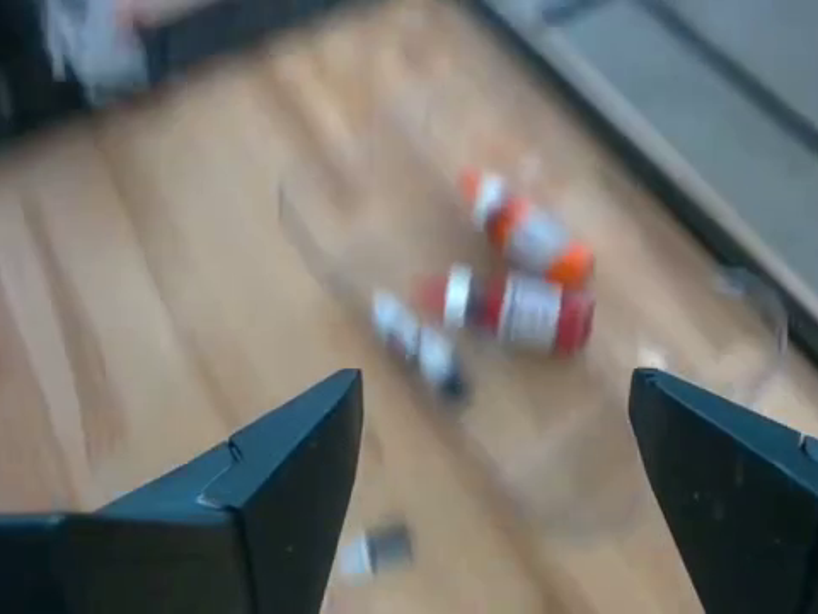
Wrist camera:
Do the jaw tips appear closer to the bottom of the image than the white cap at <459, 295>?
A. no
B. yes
B
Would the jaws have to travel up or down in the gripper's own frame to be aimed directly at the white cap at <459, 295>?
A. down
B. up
A
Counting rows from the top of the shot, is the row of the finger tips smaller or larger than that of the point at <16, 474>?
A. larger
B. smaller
B
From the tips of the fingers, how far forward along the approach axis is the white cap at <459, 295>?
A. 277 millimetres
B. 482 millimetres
A
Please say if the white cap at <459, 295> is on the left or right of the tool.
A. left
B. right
A
